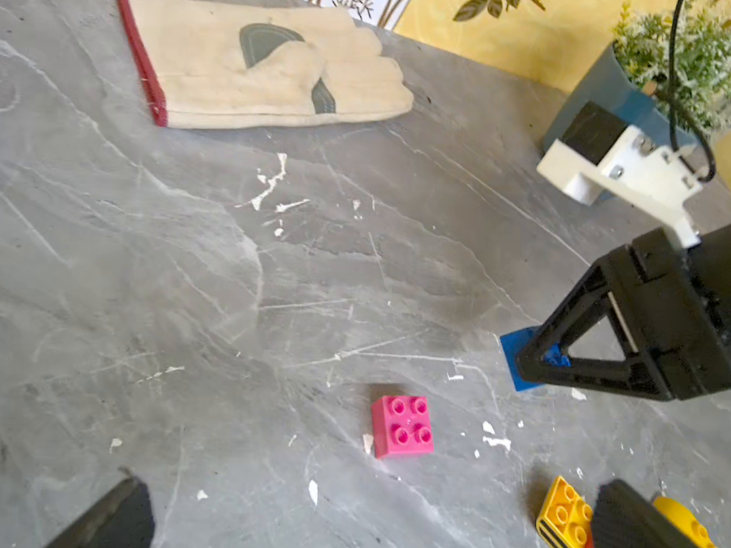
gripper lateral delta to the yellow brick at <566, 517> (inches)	right: 5.0
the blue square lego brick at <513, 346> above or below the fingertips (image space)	above
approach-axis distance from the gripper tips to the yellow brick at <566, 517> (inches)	4.8
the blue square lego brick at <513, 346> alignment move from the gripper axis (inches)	right: 3.3, down: 2.9
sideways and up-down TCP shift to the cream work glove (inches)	left: 3.3, up: 1.7
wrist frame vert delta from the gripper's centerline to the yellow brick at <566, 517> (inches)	down: 7.2
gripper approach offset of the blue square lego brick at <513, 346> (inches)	5.6
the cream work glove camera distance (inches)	15.5
